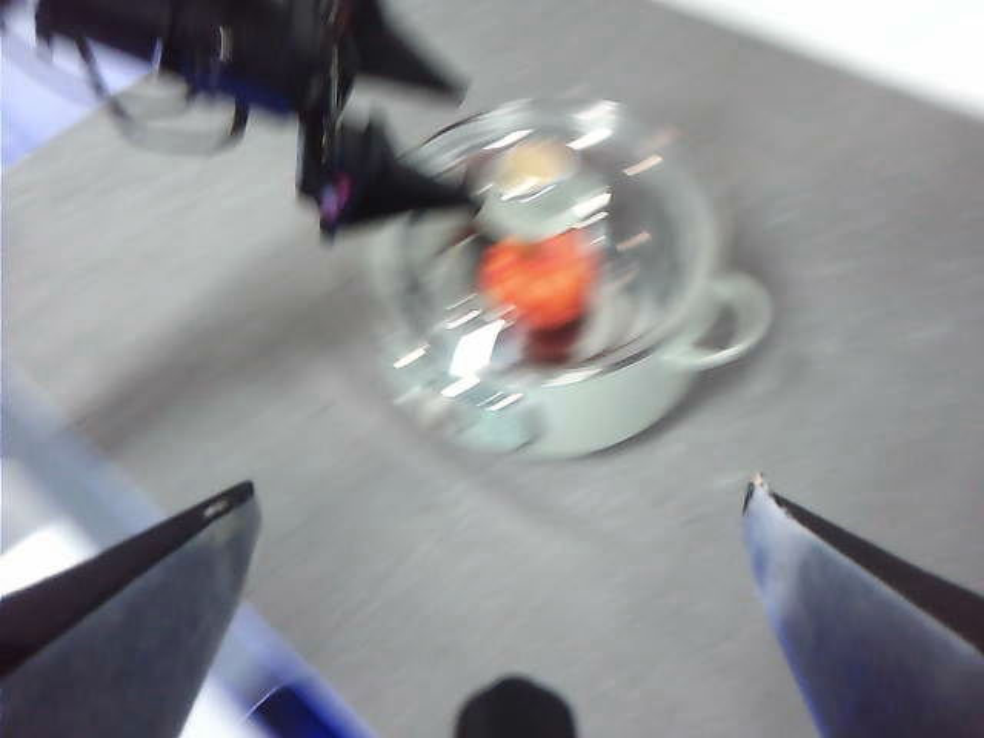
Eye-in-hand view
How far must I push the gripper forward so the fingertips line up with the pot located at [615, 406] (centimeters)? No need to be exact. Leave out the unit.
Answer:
30
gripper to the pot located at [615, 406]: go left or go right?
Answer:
right
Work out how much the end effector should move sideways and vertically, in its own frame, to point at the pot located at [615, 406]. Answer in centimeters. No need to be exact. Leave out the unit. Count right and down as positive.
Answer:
7, 12
